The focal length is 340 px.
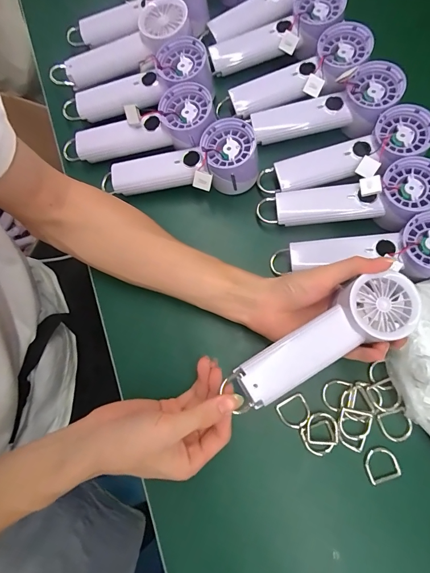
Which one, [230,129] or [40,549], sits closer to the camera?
[230,129]

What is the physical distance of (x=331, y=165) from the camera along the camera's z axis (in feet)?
1.307

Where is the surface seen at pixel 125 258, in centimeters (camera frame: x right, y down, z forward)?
(-9.3, -2.9, 35.6)

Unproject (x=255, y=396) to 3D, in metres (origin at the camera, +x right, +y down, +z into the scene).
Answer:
(0.034, 0.094, 0.294)

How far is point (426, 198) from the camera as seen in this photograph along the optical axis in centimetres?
36.5

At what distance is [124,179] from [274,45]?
10.04 inches

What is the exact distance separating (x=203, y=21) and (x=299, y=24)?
5.02 inches

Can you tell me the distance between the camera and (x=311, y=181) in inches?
15.78

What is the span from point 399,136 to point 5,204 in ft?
1.379

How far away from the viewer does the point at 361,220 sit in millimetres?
398

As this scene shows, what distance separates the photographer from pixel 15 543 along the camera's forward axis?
0.480 m

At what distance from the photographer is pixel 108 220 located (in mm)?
352

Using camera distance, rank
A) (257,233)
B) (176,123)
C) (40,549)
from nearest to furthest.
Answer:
(176,123) < (257,233) < (40,549)

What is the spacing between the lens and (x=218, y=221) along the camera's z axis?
17.50 inches

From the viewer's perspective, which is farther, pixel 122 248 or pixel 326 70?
pixel 326 70

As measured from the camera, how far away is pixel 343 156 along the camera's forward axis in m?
0.395

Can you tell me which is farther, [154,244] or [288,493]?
[288,493]

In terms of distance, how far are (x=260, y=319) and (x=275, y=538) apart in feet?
0.800

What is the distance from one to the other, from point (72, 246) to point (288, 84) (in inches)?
12.78

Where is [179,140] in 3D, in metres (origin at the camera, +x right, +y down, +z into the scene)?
(-0.041, -0.170, 0.399)

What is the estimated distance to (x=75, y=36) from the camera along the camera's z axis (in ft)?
1.494

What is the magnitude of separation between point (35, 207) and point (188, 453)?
0.269 metres

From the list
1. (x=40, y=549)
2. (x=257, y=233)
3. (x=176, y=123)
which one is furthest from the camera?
(x=40, y=549)
